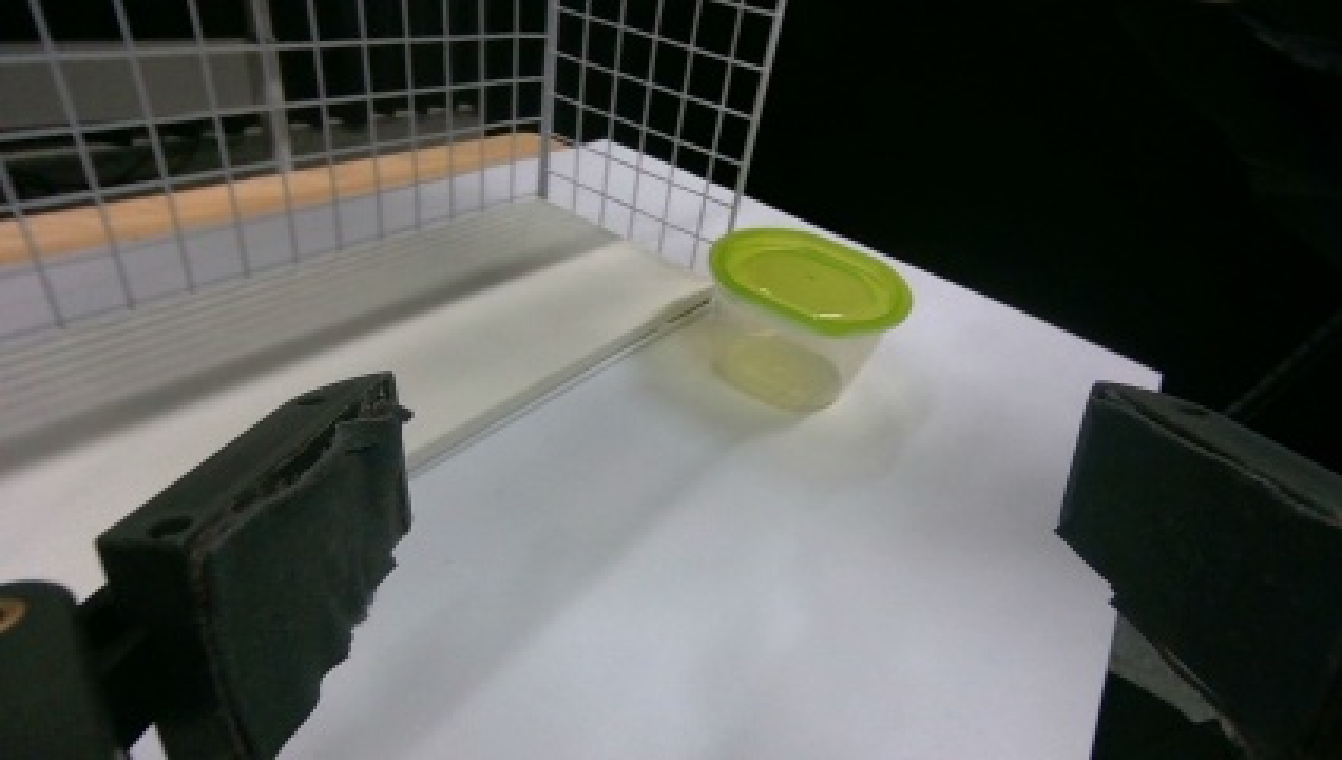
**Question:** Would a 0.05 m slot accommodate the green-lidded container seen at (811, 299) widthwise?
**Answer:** no

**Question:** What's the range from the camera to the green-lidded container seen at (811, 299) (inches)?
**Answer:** 13.3 in

